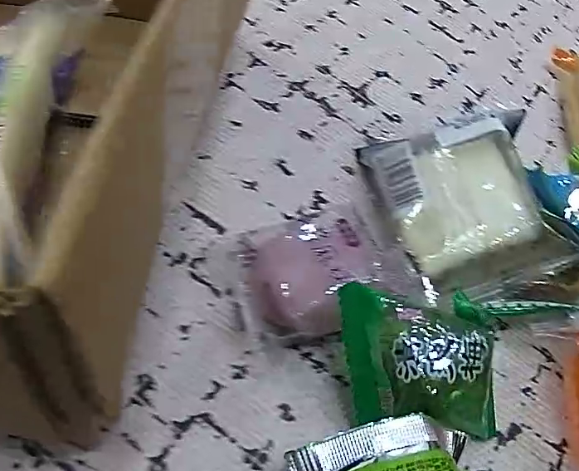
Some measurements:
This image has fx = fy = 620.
measured depth of the spot at (283,291) ... 0.18 meters
depth reading for the spot at (375,470) ... 0.13 meters
the spot at (379,365)-the spot at (162,51) closer to camera ... the spot at (162,51)
3D distance between the spot at (375,470) and the spot at (533,149) ... 0.21 meters
estimated 3D distance, the spot at (283,291) to the spot at (573,212) ... 0.10 meters
depth reading for the spot at (573,212) ... 0.20 meters
the spot at (311,150) observed depth ... 0.25 meters
